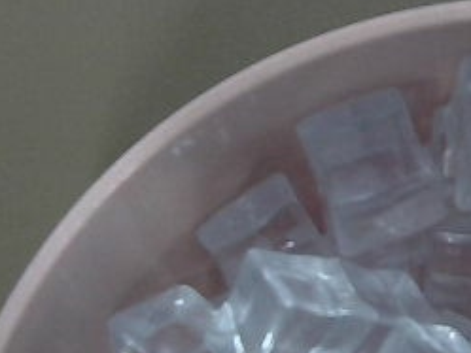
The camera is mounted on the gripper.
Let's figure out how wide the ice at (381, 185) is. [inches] Approx. 0.9 in
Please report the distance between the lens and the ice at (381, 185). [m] Approx. 0.169 m
